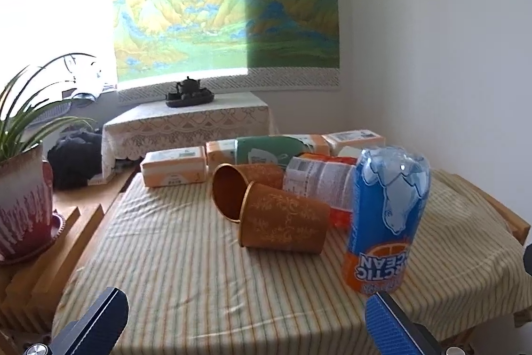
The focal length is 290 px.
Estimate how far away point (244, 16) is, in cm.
168.1
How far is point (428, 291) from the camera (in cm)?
24.0
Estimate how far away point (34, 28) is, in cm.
158.3
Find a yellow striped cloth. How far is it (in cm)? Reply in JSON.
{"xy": [226, 324], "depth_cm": 24.0}
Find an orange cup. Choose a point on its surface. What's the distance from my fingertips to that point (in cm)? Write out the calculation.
Where the fingertips would meet: pixel (246, 274), depth ≈ 13.1 cm
Orange cup: pixel (281, 220), depth ≈ 30.0 cm
Ahead = object depth − fingertip depth = 30.0 − 13.1 = 16.9 cm
Right of the fingertips ≈ 3.6 cm
Down from the fingertips ≈ -1.3 cm
Total distance = √(ahead² + right² + down²) = √(16.9² + 3.6² + (-1.3)²) = 17.3 cm
